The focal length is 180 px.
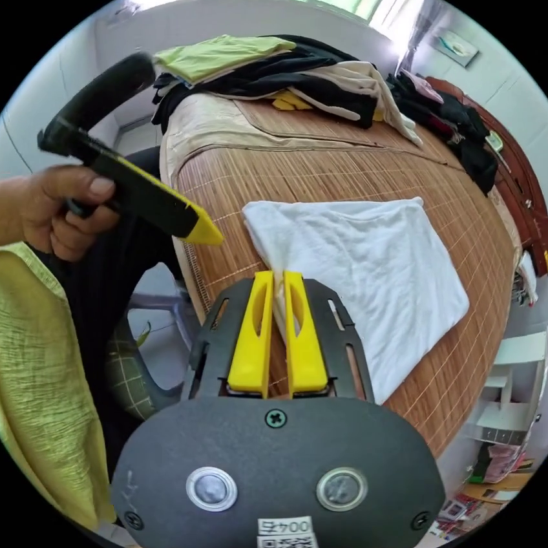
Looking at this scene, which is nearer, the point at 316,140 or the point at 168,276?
the point at 316,140

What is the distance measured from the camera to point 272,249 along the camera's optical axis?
201mm

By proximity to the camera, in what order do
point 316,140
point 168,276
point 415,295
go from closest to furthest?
point 415,295
point 316,140
point 168,276

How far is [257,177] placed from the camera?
10.09 inches

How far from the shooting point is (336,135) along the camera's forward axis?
37.3 cm

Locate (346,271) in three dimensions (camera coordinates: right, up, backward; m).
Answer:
(0.097, 0.005, -0.229)

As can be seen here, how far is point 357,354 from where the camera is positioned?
0.066 m

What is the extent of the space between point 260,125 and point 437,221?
50.6 centimetres

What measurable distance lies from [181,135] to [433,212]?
61.9 cm

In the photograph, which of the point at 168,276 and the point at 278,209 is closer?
the point at 278,209

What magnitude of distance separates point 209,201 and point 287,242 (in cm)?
11.8

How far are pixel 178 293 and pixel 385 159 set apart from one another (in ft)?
2.949

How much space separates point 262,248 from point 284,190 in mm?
122

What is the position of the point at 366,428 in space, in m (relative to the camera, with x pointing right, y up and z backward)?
(0.027, -0.046, -0.037)

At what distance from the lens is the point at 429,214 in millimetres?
351

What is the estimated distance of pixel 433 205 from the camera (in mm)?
372

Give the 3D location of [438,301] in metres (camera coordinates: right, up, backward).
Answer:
(0.320, -0.050, -0.259)

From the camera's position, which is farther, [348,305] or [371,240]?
[371,240]

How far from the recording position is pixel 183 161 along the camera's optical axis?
232mm

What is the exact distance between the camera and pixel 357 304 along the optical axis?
218 mm

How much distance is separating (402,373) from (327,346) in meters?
0.241

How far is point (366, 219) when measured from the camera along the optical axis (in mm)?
263

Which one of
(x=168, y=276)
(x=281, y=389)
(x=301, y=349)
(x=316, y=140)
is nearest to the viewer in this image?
(x=301, y=349)
